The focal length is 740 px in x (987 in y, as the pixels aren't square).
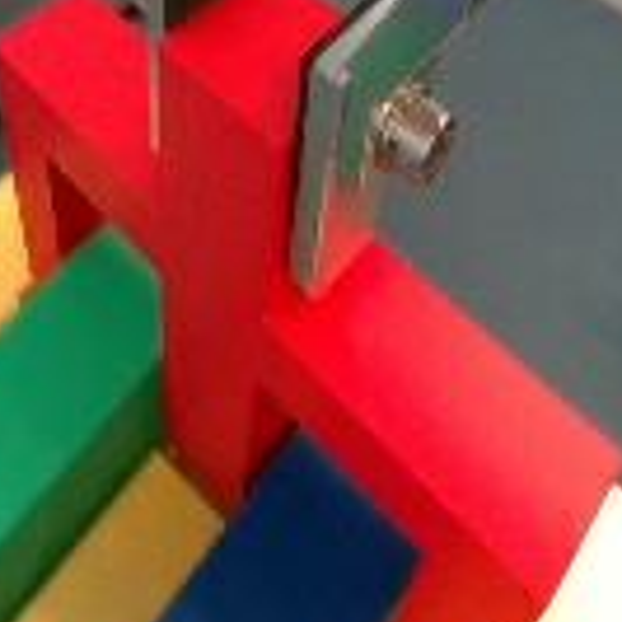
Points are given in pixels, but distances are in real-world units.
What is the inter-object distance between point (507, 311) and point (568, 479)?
18.8cm

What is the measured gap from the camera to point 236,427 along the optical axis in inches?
6.74

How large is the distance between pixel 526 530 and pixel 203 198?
73 millimetres

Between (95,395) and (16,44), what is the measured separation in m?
0.068

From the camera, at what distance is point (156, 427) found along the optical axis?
0.663ft

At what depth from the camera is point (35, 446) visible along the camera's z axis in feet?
0.555

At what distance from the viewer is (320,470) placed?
0.562ft

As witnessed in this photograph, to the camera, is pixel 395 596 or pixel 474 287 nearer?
pixel 395 596

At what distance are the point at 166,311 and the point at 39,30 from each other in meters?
0.063

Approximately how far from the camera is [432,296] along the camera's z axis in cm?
15.2

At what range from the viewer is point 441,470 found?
0.133 metres

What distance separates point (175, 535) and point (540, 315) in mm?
188

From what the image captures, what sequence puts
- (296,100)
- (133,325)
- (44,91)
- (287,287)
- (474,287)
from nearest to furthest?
(296,100)
(287,287)
(44,91)
(133,325)
(474,287)

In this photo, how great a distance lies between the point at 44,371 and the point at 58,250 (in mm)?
38

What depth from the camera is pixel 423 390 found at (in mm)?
140

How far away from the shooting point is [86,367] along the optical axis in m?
0.182

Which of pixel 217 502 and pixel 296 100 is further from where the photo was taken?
pixel 217 502

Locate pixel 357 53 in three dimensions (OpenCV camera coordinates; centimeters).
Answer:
(0.7, -2.8, 10.9)

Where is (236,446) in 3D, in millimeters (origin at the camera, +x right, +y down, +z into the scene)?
(-18, 24, 175)

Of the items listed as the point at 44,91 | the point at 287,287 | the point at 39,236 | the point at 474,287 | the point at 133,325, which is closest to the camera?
the point at 287,287

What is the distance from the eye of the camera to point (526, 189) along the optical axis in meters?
0.358

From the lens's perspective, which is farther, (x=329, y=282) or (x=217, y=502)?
(x=217, y=502)

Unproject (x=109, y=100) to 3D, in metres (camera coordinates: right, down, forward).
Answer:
(-0.047, -0.037, 0.167)
